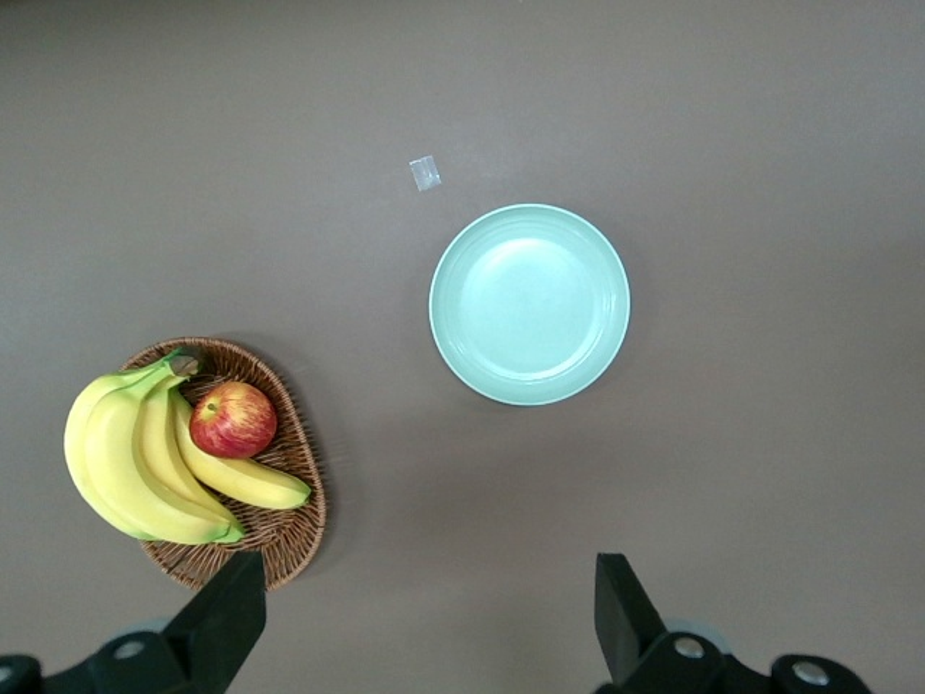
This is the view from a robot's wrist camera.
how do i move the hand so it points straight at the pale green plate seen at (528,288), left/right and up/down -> About 7.1 centimeters to the right and 9.2 centimeters up.
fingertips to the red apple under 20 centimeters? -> no
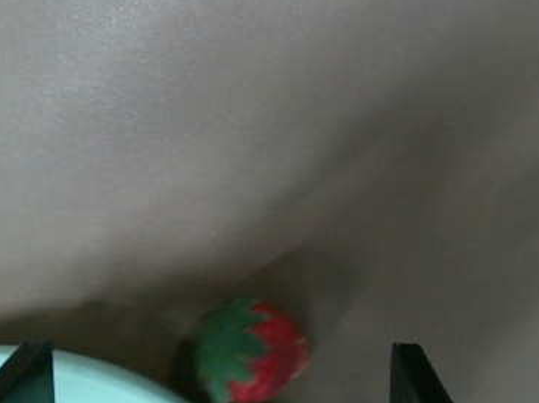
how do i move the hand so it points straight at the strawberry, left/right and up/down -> About 0.8 centimeters to the right and 0.3 centimeters up.
